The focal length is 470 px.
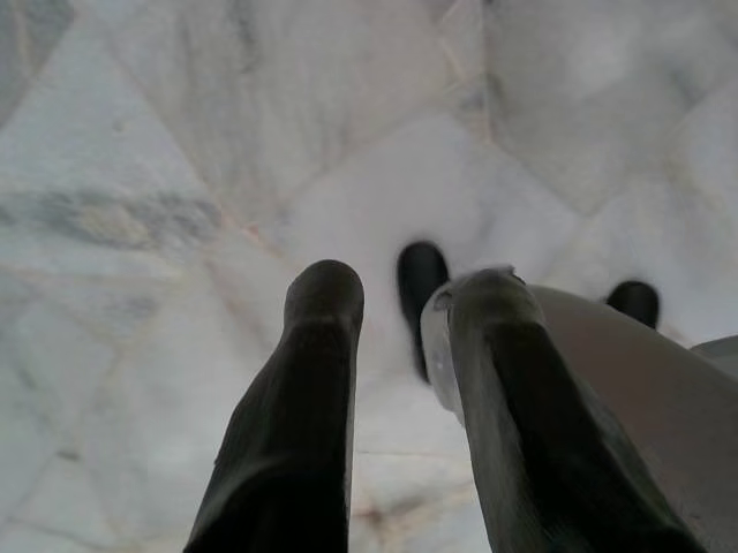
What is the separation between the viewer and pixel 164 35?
0.619 m

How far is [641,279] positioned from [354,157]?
0.415 metres

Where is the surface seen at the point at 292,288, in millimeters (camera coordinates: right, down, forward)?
(-17, 3, 103)

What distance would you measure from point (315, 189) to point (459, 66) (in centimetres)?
24.6

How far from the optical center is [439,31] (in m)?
0.604

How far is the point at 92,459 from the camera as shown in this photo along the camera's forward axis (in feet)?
2.234

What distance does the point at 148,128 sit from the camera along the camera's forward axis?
0.630 metres

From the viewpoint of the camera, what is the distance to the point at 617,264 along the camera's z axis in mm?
622

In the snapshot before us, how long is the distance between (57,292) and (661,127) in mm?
845

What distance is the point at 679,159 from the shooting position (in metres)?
0.607

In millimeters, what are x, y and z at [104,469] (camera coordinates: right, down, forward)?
(-389, 281, 682)

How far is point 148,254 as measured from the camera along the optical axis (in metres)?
0.644

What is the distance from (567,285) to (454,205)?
18.5 cm

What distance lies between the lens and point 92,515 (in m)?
0.691

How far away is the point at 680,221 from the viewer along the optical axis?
2.014 feet

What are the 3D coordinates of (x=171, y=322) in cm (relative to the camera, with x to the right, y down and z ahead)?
(-27.9, 6.3, 65.2)

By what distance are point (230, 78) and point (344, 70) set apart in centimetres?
15.2

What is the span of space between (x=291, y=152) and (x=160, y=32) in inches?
9.21
